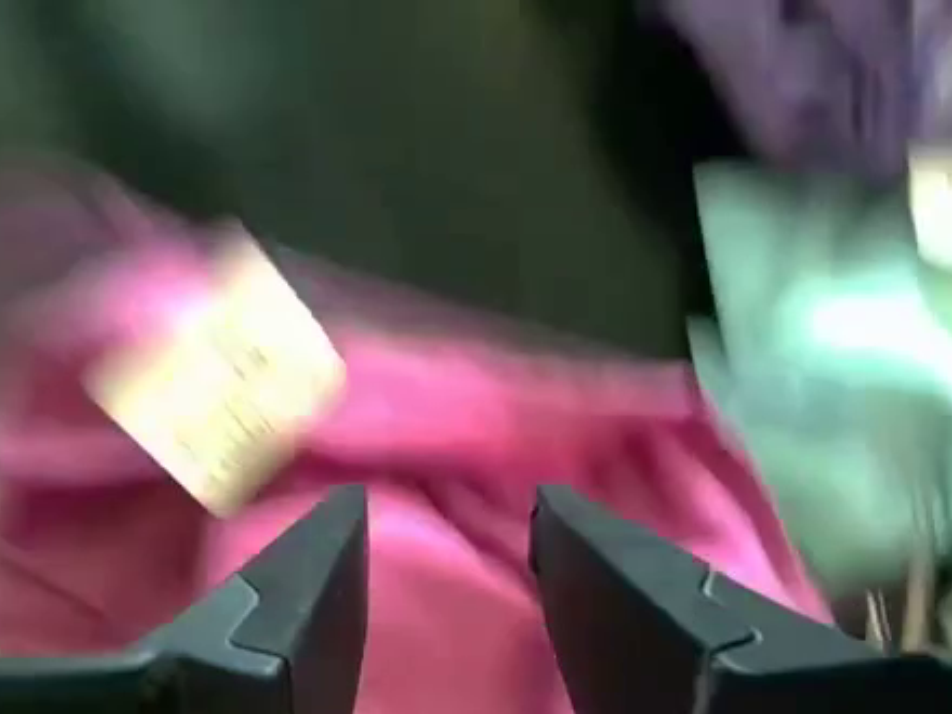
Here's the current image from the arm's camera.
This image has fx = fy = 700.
Input: Find the magenta towel near x=474, y=435 in the image. Is the purple towel near x=860, y=78 to the right or left of it?
a. right
b. left
Output: a
Input: robot gripper, avoid the purple towel near x=860, y=78: which vertical image direction?
a. down
b. up
Output: a
Input: Direction in the image for moving the magenta towel near x=474, y=435 to the purple towel near x=860, y=78? Choose up or down.
a. down
b. up
Output: b
